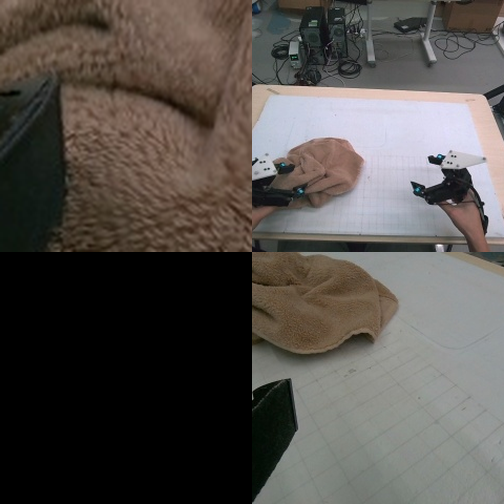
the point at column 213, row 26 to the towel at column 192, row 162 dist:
0.039 m
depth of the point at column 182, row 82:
0.105 m
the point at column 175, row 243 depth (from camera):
0.088 m
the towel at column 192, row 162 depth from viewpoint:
0.096 m
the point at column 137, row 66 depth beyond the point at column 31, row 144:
0.022 m
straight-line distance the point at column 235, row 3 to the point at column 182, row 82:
0.027 m
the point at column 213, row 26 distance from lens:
0.121 m
